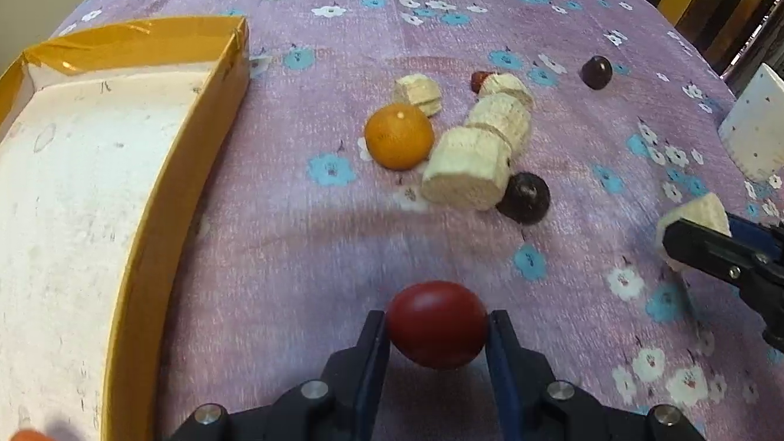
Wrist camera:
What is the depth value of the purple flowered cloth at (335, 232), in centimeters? Around 15.1 centimeters.
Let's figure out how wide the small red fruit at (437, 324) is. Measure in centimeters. My estimate is 3.2 centimeters.
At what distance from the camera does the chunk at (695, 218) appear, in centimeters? It's roughly 13.4 centimeters from the lens.
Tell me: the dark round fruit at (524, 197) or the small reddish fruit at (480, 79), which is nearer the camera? The dark round fruit, by the look of it.
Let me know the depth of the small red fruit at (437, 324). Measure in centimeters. The depth is 10.5 centimeters.
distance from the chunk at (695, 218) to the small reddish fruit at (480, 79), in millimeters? roughly 147 millimeters
